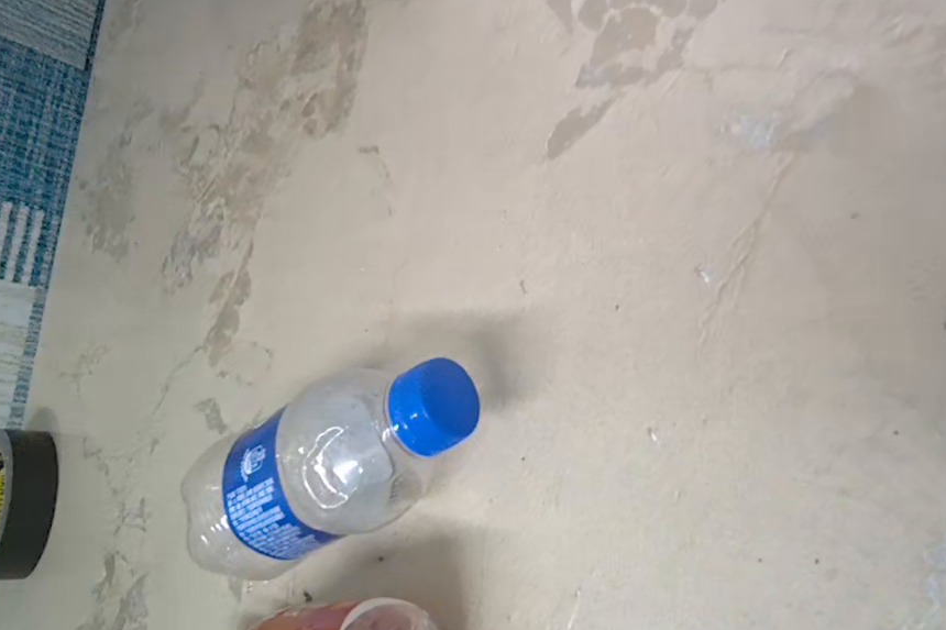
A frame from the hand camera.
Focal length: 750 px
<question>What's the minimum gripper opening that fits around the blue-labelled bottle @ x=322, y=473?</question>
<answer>54 mm.</answer>
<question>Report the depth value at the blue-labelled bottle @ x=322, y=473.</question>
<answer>270 mm.</answer>
